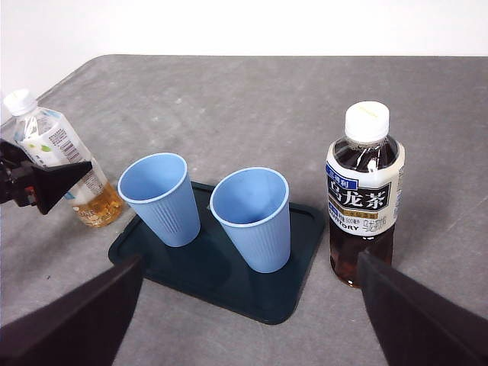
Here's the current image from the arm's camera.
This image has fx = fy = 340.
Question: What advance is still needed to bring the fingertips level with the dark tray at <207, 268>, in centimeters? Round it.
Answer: About 25 centimeters along the axis.

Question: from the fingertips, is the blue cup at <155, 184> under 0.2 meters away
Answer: Nope.

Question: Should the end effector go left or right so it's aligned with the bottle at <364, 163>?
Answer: Right, I think.

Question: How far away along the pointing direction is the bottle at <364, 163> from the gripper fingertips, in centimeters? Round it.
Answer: Around 14 centimeters forward.

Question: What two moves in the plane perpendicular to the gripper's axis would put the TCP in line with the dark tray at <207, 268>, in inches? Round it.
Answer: Shift 2 inches to the left and 7 inches down.

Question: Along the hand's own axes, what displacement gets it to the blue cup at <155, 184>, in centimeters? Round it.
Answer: The hand-frame displacement from the fingertips to the blue cup at <155, 184> is 12 centimeters to the left, 9 centimeters down and 31 centimeters forward.

